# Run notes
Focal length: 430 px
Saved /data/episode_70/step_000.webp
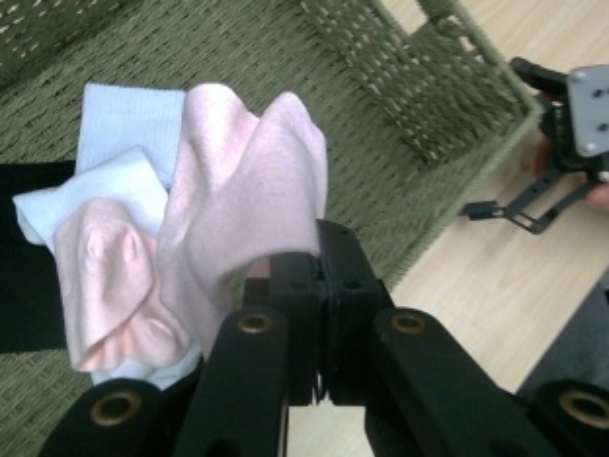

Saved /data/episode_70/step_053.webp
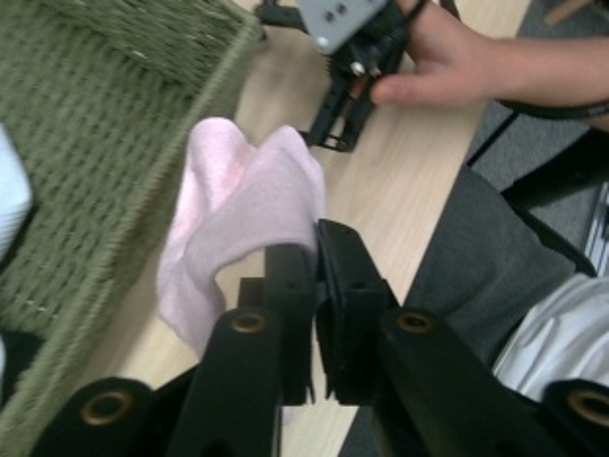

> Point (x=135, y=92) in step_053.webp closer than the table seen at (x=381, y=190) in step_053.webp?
Yes.
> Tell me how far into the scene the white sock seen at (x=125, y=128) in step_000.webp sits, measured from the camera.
Approximately 27.8 centimeters.
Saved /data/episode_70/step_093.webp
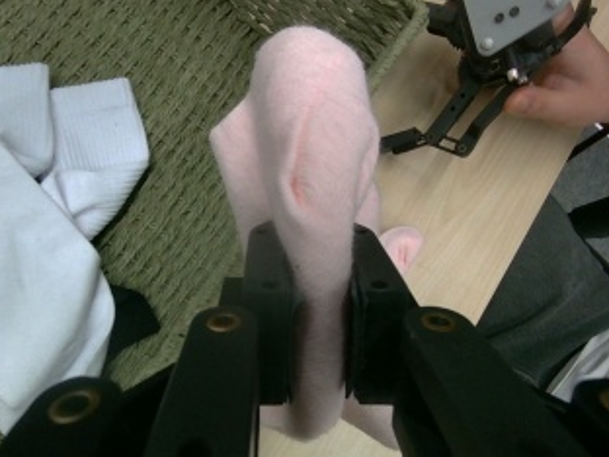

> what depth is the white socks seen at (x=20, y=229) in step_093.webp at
Approximately 22.1 centimeters.
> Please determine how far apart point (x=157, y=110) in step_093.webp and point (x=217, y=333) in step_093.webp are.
Approximately 25.1 centimeters.
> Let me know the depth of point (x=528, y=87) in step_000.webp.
Approximately 35.5 centimeters.
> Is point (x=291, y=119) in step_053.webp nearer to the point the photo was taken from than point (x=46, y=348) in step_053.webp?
No.
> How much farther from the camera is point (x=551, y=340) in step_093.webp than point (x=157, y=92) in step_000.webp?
17.7 centimeters.
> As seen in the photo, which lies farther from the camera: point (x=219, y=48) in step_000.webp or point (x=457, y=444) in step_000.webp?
Point (x=219, y=48) in step_000.webp.
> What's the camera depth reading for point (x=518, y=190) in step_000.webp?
Approximately 39.9 centimeters.
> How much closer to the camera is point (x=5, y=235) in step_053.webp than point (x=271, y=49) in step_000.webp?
8.5 centimeters.
